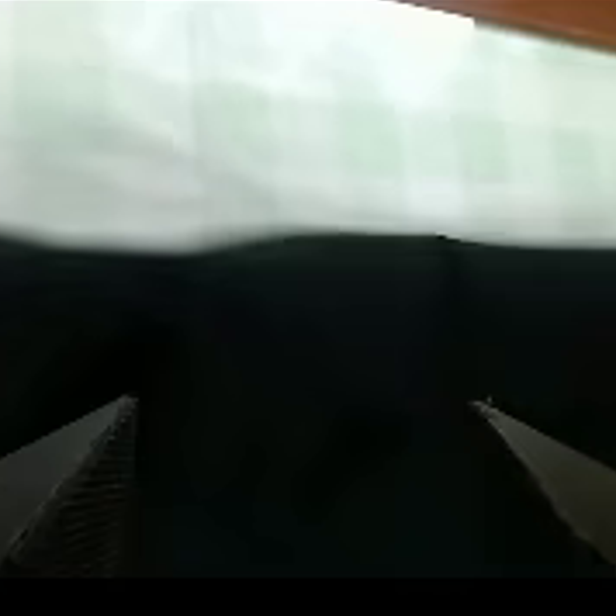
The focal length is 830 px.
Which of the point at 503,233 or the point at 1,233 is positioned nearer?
the point at 1,233

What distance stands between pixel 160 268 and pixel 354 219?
0.107m

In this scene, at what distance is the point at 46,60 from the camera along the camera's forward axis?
0.329 metres

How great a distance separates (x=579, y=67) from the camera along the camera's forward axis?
1.632 feet

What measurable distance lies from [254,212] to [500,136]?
163 mm

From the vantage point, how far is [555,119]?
1.571 ft

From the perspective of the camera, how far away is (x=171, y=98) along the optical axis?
1.162 ft

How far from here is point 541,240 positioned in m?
0.457

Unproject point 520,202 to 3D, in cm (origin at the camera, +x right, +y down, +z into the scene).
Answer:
(11.7, -5.8, 45.5)

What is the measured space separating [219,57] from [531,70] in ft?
0.653

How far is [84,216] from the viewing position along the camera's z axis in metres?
0.328

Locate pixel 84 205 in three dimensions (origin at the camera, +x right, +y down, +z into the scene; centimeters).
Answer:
(-8.8, -4.0, 32.9)

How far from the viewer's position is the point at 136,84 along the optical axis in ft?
1.138

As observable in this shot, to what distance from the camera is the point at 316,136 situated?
39.1cm

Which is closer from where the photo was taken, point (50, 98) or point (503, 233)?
point (50, 98)

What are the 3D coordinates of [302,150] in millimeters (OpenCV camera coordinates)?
(-2, -73, 386)

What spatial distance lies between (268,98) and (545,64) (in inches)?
7.56

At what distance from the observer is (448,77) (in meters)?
0.440

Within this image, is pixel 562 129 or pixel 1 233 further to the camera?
pixel 562 129

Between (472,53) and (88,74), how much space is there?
0.217 m

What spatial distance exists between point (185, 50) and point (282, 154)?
2.44 inches
